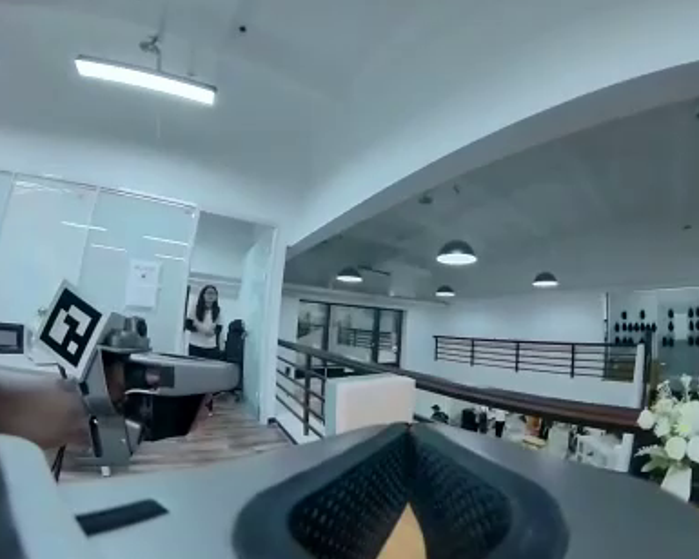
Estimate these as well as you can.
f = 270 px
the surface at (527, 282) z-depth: 15 ft
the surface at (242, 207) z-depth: 10 ft
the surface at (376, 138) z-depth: 6 ft
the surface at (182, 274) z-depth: 9 ft
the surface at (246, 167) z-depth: 10 ft
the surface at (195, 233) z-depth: 9 ft
